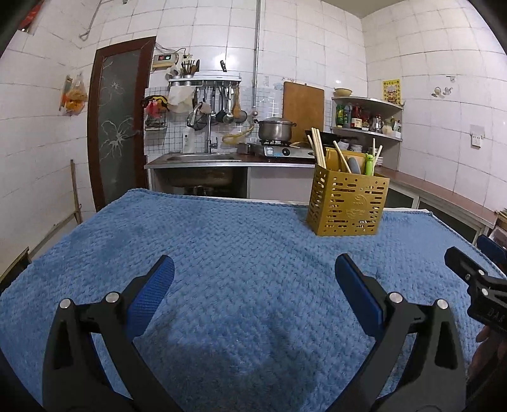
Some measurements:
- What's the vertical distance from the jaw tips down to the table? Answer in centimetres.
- 10.4 centimeters
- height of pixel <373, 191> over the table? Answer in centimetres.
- 9.7 centimeters
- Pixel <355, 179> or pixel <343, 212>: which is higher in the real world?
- pixel <355, 179>
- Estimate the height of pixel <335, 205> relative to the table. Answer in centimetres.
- 6.4 centimeters
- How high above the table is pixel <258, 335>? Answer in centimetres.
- 0.0 centimeters
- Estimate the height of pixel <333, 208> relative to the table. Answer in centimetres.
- 5.6 centimeters
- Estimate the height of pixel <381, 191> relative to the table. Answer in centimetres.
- 9.8 centimeters
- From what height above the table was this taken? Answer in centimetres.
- 18.2 centimeters
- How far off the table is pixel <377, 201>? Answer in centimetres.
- 7.6 centimeters
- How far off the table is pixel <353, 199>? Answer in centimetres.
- 7.8 centimeters
